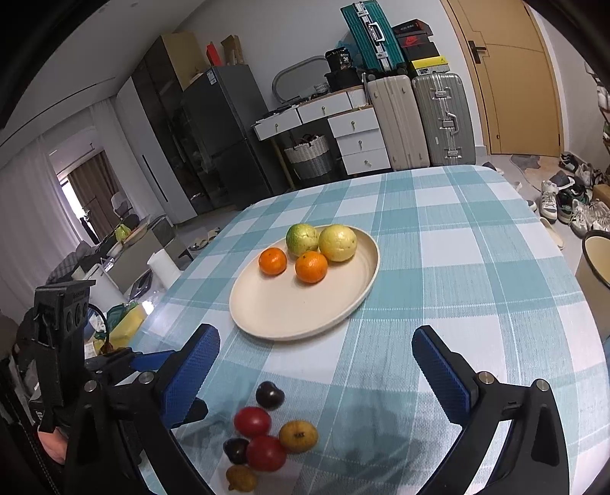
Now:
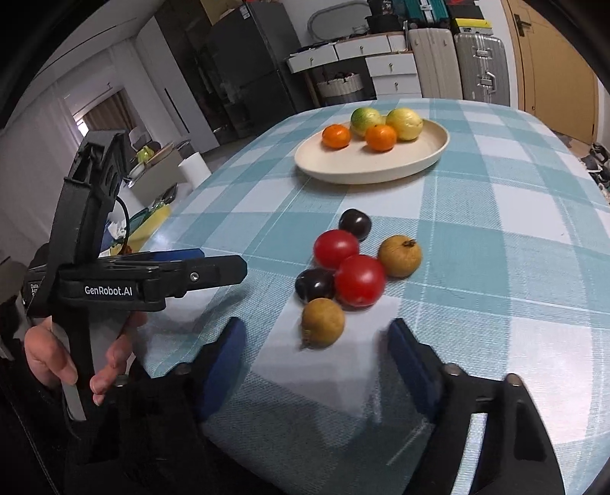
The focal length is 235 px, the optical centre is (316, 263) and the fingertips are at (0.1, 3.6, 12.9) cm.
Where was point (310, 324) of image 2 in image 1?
[231, 481]
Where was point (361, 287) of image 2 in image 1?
[265, 461]
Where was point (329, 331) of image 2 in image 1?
[243, 487]
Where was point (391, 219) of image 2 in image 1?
[307, 382]
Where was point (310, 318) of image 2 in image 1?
[231, 478]
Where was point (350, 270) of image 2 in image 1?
[258, 446]
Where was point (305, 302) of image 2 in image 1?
[230, 463]
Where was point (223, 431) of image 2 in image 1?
out of view
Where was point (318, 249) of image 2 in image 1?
[238, 423]
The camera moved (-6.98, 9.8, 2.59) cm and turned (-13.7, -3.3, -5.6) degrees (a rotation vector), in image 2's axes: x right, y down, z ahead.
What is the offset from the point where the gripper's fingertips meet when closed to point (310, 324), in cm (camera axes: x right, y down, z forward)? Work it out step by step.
In image 1: (231, 481)
Lens distortion: too large to triangulate
Depth: about 12.7 cm
Right of the camera = (x - centre x) * depth / focal length = (310 - 316) * 12.7 / 235 = -0.3 cm
Down from the camera = (y - centre y) * depth / focal length = (324 - 263) * 12.7 / 235 = 3.3 cm
From the fingertips = (right, down, depth) - fingertips = (-0.3, 3.3, 12.7) - (0.1, 3.6, 12.9) = (-0.4, -0.3, -0.2) cm
Is that point where the fingertips would close? yes
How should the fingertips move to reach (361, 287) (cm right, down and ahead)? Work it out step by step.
In image 1: (265, 461)
Lens distortion: too large to triangulate
Depth: about 13.2 cm
Right of the camera = (x - centre x) * depth / focal length = (361 - 316) * 13.2 / 235 = 2.5 cm
Down from the camera = (y - centre y) * depth / focal length = (287 - 263) * 13.2 / 235 = 1.3 cm
From the fingertips = (right, down, depth) - fingertips = (2.5, 1.3, 13.2) - (0.1, 3.6, 12.9) = (2.4, -2.3, 0.3) cm
Is that point where the fingertips would close? no
